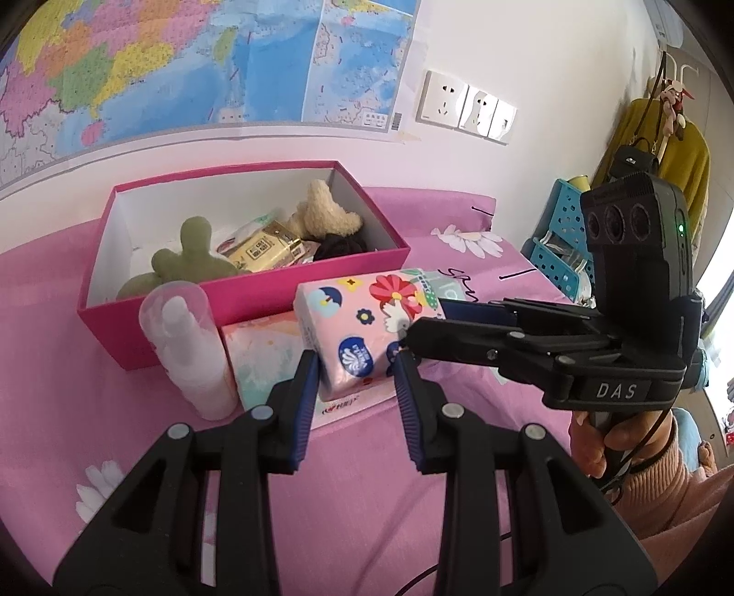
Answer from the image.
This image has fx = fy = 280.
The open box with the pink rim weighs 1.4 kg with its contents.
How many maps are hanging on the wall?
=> There is one map on the wall.
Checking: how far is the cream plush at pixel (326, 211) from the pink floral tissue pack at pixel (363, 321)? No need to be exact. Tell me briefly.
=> Straight line: 172 mm.
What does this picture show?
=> A black gripper holds a pink patterned packet above a flowered pink cloth, near an open box of soft toys and packets, a white bottle and a wall map.
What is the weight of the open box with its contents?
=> 1.4 kg
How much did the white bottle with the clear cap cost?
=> I can't tell its price from the photo.
